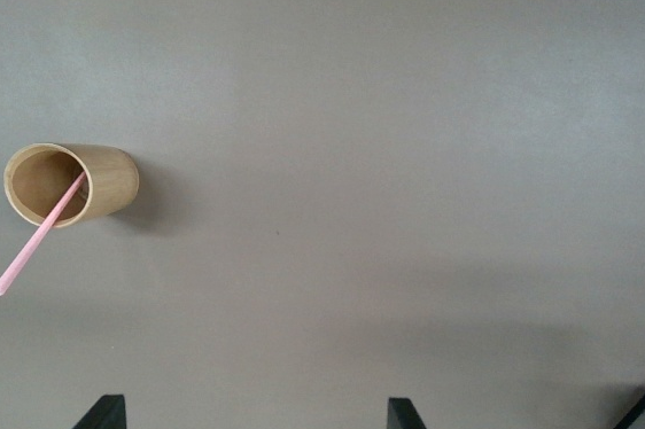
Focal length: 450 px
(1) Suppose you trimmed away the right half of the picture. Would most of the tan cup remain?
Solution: Yes
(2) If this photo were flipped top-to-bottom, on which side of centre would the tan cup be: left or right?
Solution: Left
